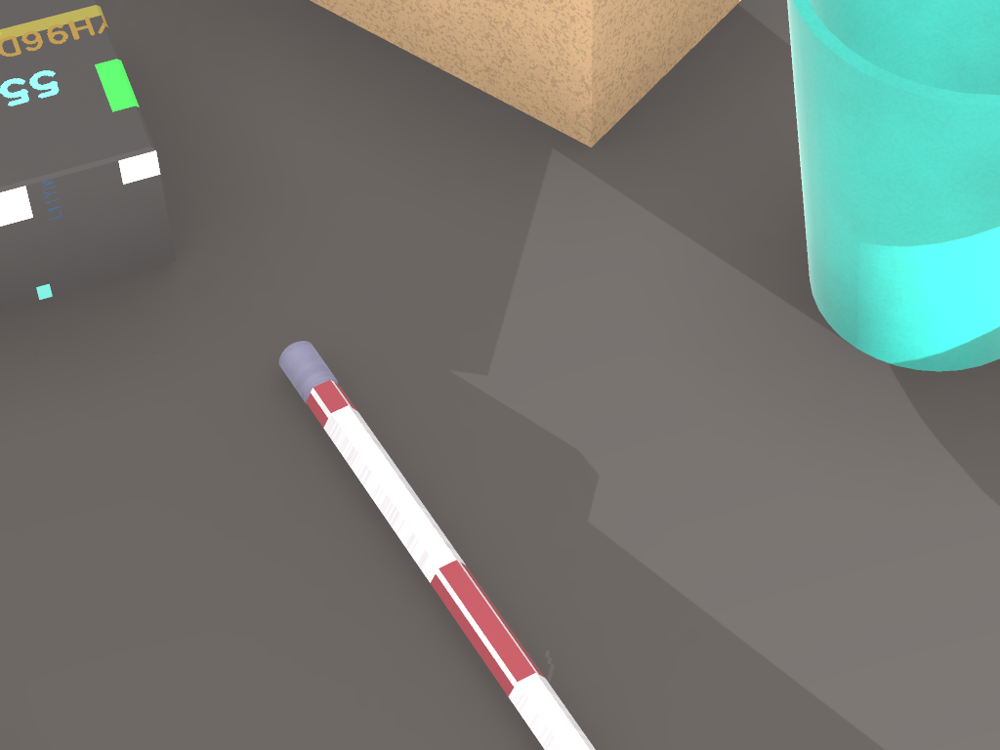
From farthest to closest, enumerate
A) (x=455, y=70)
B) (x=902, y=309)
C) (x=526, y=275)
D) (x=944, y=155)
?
(x=455, y=70), (x=526, y=275), (x=902, y=309), (x=944, y=155)

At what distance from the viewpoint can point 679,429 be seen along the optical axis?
0.540 m

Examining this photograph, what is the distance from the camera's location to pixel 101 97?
0.554m

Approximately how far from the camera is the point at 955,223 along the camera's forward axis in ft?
1.646

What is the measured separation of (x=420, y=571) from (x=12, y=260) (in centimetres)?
11.7

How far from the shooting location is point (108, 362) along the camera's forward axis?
55.5 cm

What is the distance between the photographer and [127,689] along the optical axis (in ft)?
1.645

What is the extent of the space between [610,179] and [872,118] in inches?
4.37

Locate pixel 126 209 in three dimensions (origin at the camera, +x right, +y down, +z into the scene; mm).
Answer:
(-82, -36, 554)

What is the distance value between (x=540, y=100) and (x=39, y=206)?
12.2cm

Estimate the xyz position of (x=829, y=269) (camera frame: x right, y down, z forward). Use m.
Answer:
(0.070, -0.023, 0.540)

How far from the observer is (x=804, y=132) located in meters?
0.517

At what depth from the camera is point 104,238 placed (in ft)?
1.833

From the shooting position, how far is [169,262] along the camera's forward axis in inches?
22.50

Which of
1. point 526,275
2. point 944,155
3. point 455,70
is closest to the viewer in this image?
point 944,155

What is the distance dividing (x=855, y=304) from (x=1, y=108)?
190mm

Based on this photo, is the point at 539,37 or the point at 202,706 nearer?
the point at 202,706

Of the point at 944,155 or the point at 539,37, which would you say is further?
the point at 539,37

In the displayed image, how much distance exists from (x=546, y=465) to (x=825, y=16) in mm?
110

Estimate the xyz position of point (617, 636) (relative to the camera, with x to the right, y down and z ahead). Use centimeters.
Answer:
(2.4, 5.2, 50.7)

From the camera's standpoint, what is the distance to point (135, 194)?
1.811ft

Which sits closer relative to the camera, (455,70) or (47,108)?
(47,108)

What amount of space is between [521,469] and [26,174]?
4.84 inches
